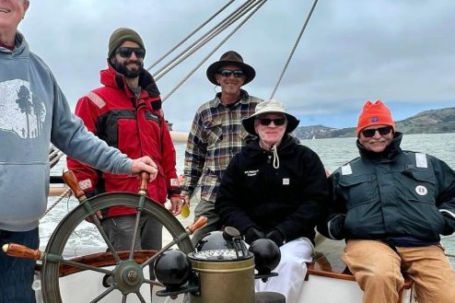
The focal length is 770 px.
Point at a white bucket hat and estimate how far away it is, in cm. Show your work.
Location: (270, 110)
Endpoints: (241, 122), (297, 119)
Apparent span = sqrt((297 - 241)^2 + (122 - 119)^2) = 56 px
Actual span: about 27.8 cm
Distance from the camera = focal length * actual span / apparent span = 770 * 27.8 / 56 = 382.2 cm
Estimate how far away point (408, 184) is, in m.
3.486
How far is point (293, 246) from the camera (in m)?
3.621
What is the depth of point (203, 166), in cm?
450.7
